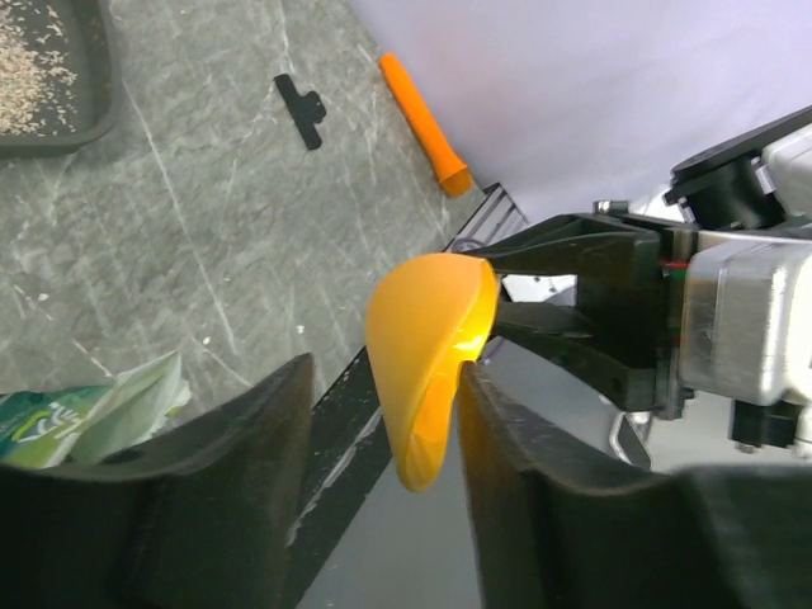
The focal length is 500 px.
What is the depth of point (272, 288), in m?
0.563
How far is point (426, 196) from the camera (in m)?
0.755
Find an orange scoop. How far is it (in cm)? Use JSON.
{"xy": [452, 171], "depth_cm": 75.0}
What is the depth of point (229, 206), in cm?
55.3
